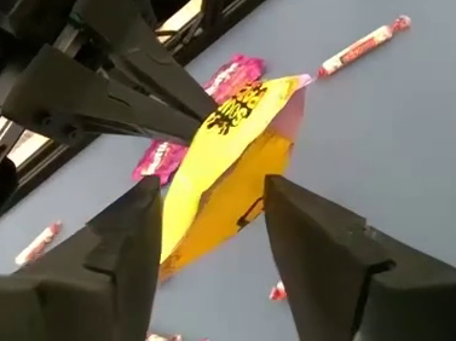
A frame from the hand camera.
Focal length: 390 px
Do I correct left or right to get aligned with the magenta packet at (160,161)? It's left for the magenta packet at (160,161).
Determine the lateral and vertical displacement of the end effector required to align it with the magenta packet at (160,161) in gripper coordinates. It's 1.5in to the left and 5.4in down.
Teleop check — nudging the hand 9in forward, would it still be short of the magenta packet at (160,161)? yes
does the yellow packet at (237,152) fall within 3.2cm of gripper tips yes
